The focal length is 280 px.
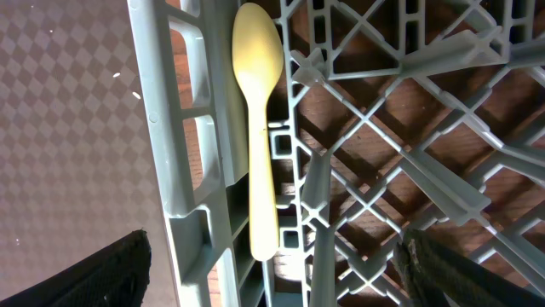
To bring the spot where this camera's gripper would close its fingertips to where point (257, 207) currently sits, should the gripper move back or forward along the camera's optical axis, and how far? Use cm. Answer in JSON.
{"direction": "forward", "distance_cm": 7.9}

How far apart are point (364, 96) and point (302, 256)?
115 mm

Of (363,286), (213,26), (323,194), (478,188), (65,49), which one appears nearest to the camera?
(323,194)

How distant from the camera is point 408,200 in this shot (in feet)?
0.613

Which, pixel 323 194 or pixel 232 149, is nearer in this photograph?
pixel 323 194

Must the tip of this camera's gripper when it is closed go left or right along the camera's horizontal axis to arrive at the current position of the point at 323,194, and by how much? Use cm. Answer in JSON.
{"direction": "right", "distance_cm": 2.1}

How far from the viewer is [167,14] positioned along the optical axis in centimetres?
10.2

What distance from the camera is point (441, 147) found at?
17.4 cm

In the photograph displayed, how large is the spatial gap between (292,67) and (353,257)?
13.3cm

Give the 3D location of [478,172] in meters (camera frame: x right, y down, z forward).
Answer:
(0.124, 0.012, 0.163)

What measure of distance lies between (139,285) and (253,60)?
0.117 meters

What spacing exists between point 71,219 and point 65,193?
25 millimetres

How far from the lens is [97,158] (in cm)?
22.9

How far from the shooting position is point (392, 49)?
0.502 feet

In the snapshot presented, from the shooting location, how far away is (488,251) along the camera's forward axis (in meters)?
0.165

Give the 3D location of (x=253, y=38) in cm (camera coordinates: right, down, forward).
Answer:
(-0.9, -6.1, 14.9)

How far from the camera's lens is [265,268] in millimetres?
200

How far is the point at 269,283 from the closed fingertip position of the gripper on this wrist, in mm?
128

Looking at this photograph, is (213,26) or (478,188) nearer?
(213,26)

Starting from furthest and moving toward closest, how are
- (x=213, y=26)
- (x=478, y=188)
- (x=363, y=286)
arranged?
(x=363, y=286)
(x=478, y=188)
(x=213, y=26)

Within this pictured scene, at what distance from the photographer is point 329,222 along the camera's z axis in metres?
0.199

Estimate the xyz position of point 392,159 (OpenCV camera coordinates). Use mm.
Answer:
(81, 5, 183)

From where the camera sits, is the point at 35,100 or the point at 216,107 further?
the point at 35,100

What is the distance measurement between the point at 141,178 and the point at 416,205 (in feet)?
0.683

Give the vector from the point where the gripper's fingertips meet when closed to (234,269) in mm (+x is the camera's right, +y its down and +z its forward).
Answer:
(-19, 30, 58)

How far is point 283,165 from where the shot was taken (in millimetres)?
197

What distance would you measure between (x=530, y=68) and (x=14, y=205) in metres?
0.411
